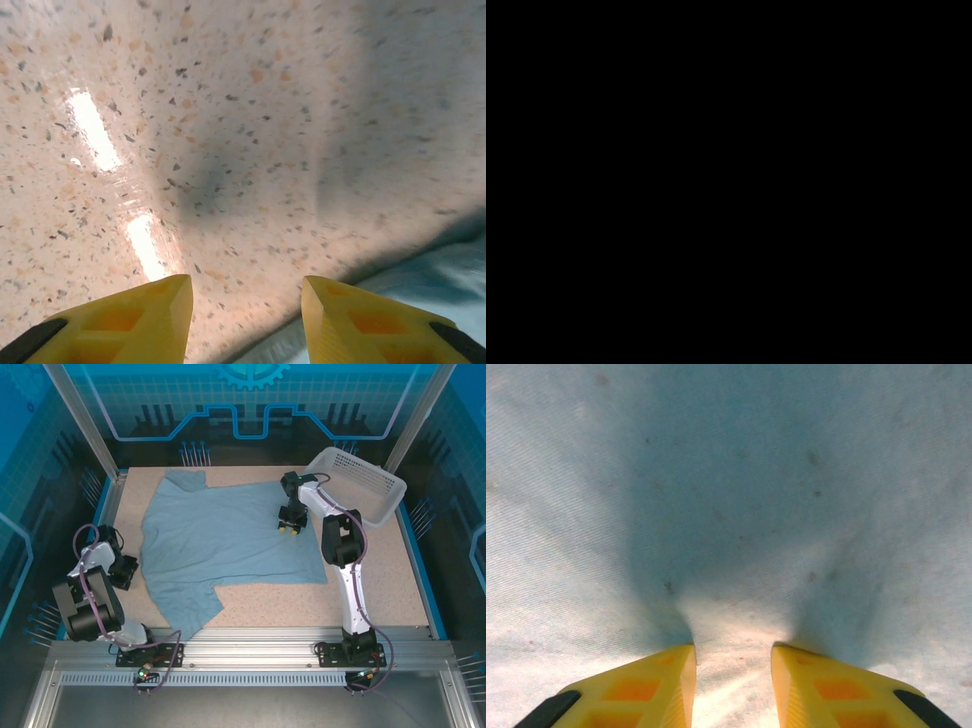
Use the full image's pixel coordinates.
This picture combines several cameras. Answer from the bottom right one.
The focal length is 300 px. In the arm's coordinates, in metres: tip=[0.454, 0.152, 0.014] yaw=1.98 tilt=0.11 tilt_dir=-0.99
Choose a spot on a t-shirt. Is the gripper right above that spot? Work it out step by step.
T-shirt: pixel (729, 477)
Going straight down, the gripper lands at: (734, 657)
Offset right in the picture ≈ 0.000 m
Offset up in the picture ≈ 0.057 m
Picture right, in the arm's axes = (cos(yaw), sin(yaw)) = (cos(1.98), sin(1.98)) = (-0.398, 0.917)
Picture up, in the arm's axes = (-sin(yaw), cos(yaw)) = (-0.917, -0.398)
Move = offset right * picture right + offset up * picture up = 0.000 * (-0.398, 0.917) + 0.057 * (-0.917, -0.398) = (-0.052, -0.023) m
Goal = tip + move = (0.454, 0.152) + (-0.052, -0.023) = (0.402, 0.129) m
Distance to move = sqrt((-0.052)^2 + (-0.023)^2) = 0.057 m
Lined up (within 0.02 m)? 0.057 >= 0.02, so no
